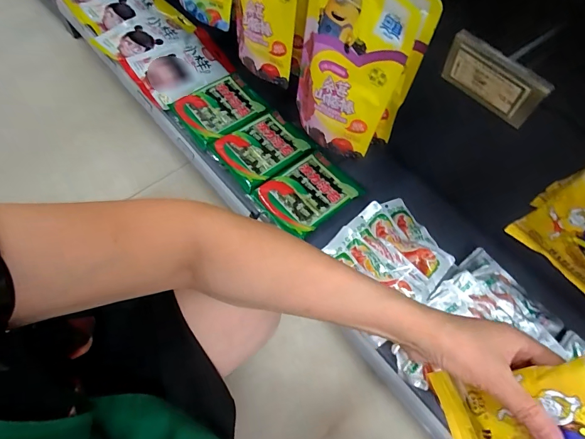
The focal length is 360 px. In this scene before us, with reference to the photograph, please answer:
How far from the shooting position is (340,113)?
507 mm

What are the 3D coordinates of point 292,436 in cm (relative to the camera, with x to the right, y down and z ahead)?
(0.1, 38.5, 64.0)

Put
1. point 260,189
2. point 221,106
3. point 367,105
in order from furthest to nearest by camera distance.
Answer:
point 221,106, point 260,189, point 367,105

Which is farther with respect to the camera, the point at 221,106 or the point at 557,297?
the point at 221,106

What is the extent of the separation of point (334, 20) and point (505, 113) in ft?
0.820

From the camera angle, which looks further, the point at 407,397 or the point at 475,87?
the point at 407,397

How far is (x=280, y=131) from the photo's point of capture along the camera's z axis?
77.0 centimetres

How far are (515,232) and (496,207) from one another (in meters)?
0.256

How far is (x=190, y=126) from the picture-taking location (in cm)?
77.2

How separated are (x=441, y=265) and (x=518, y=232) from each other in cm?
20.5

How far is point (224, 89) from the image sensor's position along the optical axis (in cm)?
80.3

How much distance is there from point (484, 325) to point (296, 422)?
0.475 metres

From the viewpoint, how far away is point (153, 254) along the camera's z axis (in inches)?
10.39

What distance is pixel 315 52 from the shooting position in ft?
1.601

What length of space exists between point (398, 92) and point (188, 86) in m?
0.519

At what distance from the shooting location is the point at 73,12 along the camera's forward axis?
2.992 feet

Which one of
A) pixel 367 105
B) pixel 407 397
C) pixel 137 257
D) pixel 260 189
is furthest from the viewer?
pixel 260 189

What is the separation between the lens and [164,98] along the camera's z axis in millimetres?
787

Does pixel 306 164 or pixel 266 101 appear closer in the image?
pixel 306 164

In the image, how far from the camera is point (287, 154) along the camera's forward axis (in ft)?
2.442

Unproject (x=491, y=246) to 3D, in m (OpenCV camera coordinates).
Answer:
(0.377, 0.051, 0.683)

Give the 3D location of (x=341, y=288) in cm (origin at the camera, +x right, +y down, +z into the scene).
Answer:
(4.0, 5.8, 30.0)

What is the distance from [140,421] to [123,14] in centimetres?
90.9
